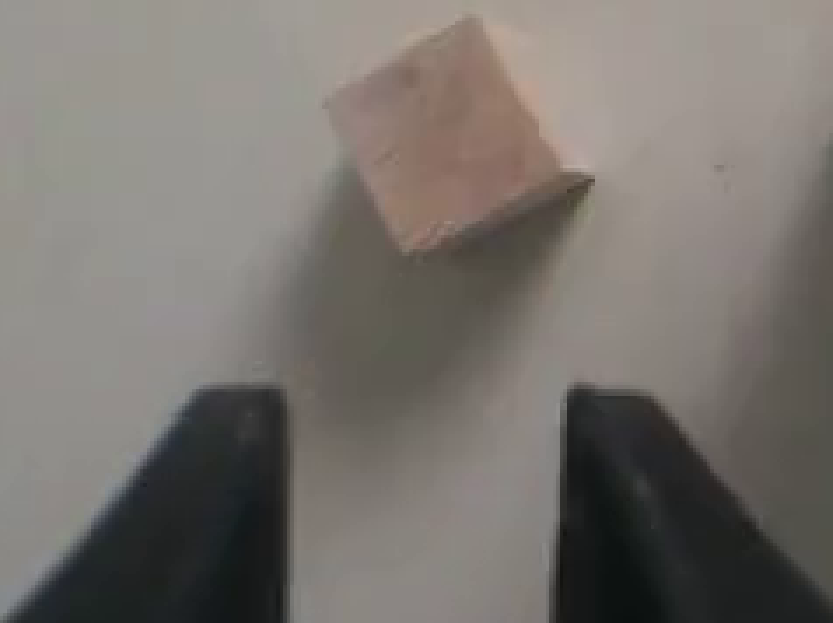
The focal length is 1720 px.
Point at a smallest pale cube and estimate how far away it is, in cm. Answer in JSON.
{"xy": [453, 155], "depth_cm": 35.1}
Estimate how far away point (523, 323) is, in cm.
38.4
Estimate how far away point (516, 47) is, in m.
0.36
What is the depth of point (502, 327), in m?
0.39
